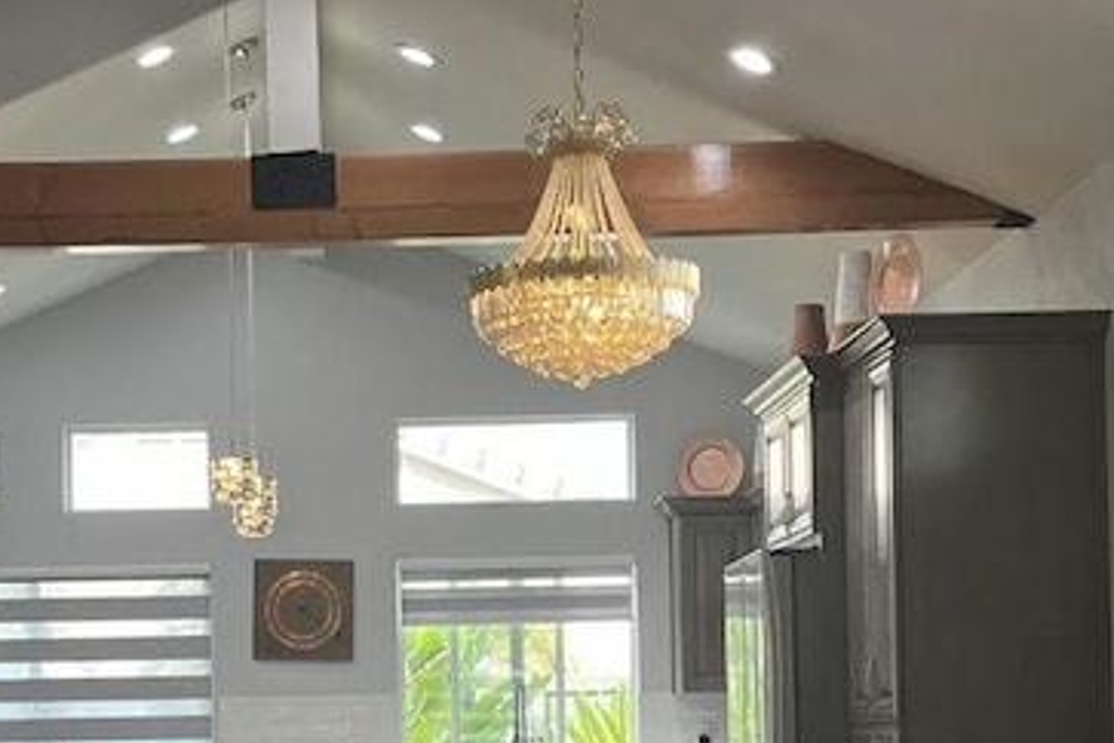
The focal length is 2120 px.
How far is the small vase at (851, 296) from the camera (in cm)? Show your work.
Edges: (852, 249), (846, 337)
True size ≈ 32.3 cm
Size in the image = √((852 - 846)² + (337 - 249)²) = 88 px
Depth = focal length × true size / size in the image = 2120 × 32.3 / 88 = 778.1 cm
